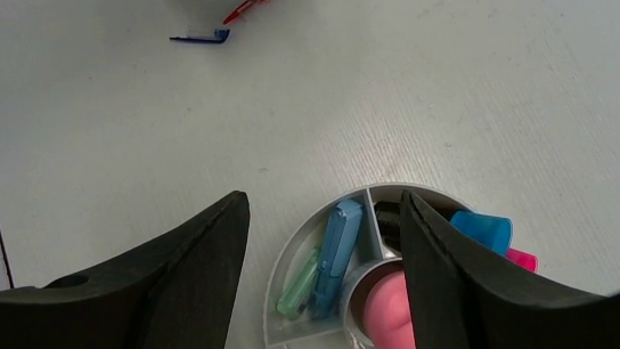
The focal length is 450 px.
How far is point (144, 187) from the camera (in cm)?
35.2
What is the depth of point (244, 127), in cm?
36.6
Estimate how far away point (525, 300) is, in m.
0.065
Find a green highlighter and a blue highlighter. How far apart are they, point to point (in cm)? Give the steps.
Green highlighter: at (292, 303), depth ≈ 27.6 cm
Blue highlighter: at (345, 218), depth ≈ 26.9 cm
Difference in the image plane ≈ 6.4 cm
Depth difference = 27.6 − 26.9 = 0.7 cm
Total distance = √(difference in the image plane² + depth difference²) = √(6.4² + 0.7²) = 6.4 cm
